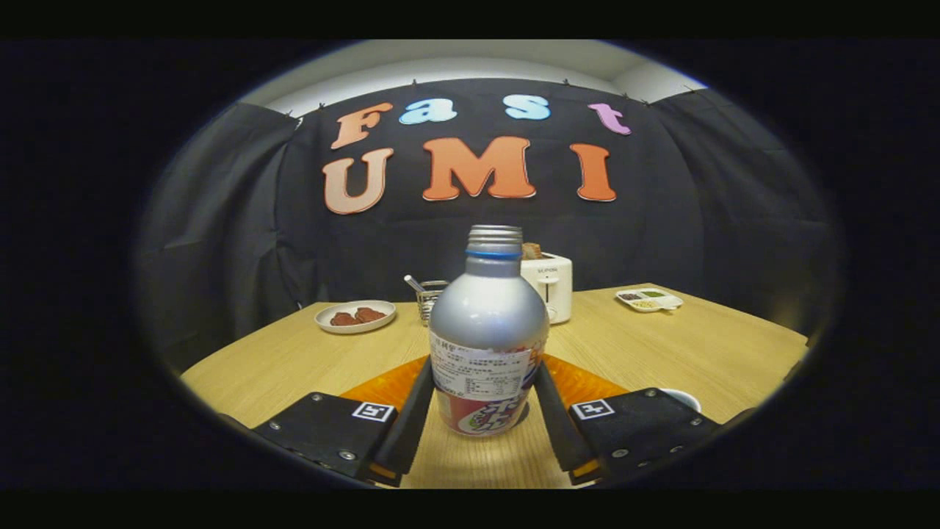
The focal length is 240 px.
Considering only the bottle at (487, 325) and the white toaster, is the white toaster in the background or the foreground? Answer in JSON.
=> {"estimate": "the background"}
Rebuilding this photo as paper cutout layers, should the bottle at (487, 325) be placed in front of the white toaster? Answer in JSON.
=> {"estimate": "yes"}
